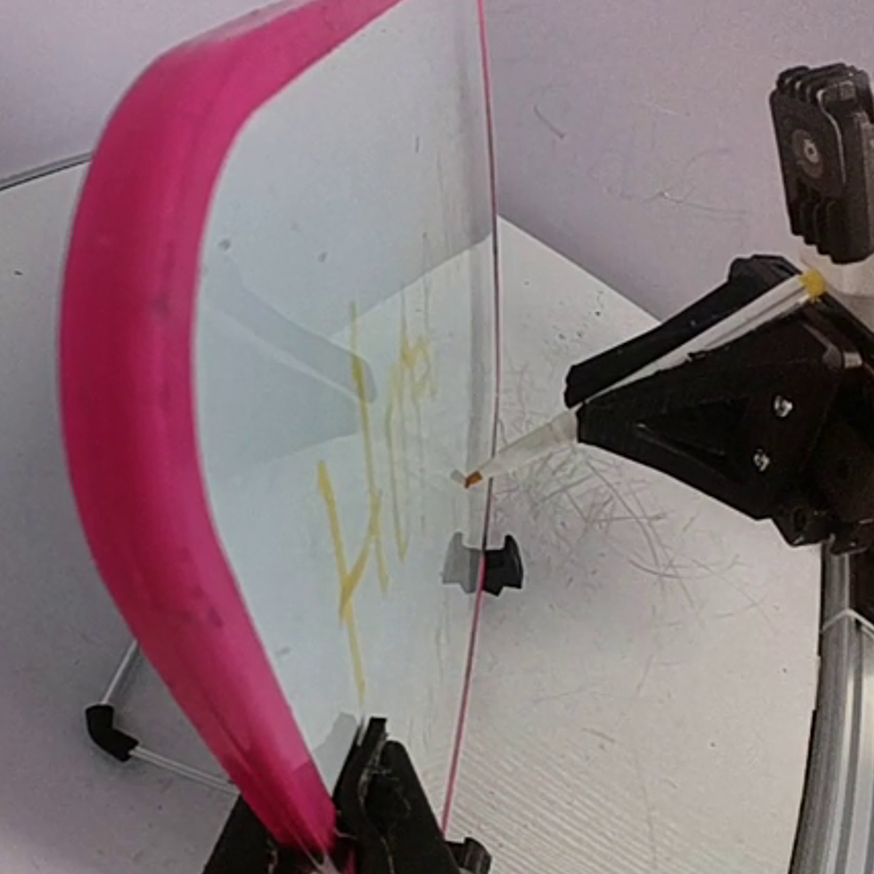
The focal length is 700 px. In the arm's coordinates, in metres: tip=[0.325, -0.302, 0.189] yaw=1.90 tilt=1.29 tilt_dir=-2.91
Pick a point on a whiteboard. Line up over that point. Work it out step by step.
Whiteboard: pixel (277, 632)
Where the gripper would land: (337, 767)
Error right in the picture ~ -0.019 m
Error up in the picture ~ -0.004 m
Picture right, in the arm's axes = (cos(yaw), sin(yaw)) = (cos(1.90), sin(1.90)) = (-0.323, 0.946)
Picture up, in the arm's axes = (-sin(yaw), cos(yaw)) = (-0.946, -0.323)
Move = error right * picture right + error up * picture up = -0.019 * (-0.323, 0.946) + (-0.004) * (-0.946, -0.323) = (0.010, -0.017) m
Goal = tip + move = (0.325, -0.302) + (0.010, -0.017) = (0.335, -0.319) m
Length of the move = sqrt(0.010**2 + (-0.017)**2) = 0.01972 m
Lined up before moving (within 0.02 m)? 0.01972 < 0.02, so yes
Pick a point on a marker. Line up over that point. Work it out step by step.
Marker: pixel (807, 288)
Where the gripper would land: (337, 767)
Error right in the picture ~ 0.141 m
Error up in the picture ~ 0.127 m
Picture right, in the arm's axes = (cos(yaw), sin(yaw)) = (cos(1.90), sin(1.90)) = (-0.323, 0.946)
Picture up, in the arm's axes = (-sin(yaw), cos(yaw)) = (-0.946, -0.323)
Move = error right * picture right + error up * picture up = 0.141 * (-0.323, 0.946) + 0.127 * (-0.946, -0.323) = (-0.166, 0.092) m
Goal = tip + move = (0.325, -0.302) + (-0.166, 0.092) = (0.159, -0.210) m
Length of the move = sqrt((-0.166)**2 + 0.092**2) = 0.190 m
Lined up before moving (within 0.02 m)? 0.190 >= 0.02, so no
